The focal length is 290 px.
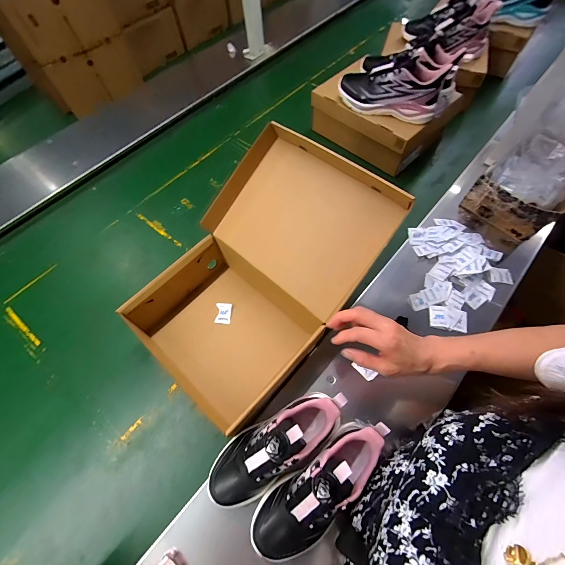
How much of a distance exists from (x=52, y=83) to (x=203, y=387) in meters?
2.264

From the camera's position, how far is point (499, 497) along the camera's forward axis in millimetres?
186

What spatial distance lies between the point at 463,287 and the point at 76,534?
0.833 metres

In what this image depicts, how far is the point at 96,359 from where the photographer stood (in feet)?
2.015

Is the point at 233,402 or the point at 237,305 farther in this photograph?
the point at 237,305

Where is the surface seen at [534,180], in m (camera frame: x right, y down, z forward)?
(0.531, -0.214, 0.610)

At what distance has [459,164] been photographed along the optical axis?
0.851 metres

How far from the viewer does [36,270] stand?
82.3cm

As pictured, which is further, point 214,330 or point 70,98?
point 70,98

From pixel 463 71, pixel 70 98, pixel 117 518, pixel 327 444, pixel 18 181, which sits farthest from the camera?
pixel 18 181

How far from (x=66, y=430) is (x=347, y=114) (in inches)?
37.48

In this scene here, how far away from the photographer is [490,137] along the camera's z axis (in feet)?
2.839

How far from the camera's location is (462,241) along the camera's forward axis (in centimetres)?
63.4

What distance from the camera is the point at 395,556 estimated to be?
0.703ft

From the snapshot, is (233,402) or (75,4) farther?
(75,4)

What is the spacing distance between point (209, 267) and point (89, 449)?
1.339ft

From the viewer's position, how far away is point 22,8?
148.7 centimetres

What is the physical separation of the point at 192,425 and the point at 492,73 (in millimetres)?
1336

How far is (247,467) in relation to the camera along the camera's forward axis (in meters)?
0.424

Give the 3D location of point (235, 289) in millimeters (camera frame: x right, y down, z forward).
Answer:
(-105, 17, 649)

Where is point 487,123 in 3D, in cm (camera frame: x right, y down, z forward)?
(63.2, -49.0, 89.2)

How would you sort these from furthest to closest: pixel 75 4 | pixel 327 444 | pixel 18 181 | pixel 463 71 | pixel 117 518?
1. pixel 18 181
2. pixel 75 4
3. pixel 463 71
4. pixel 117 518
5. pixel 327 444

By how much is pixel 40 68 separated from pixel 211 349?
2.200 m
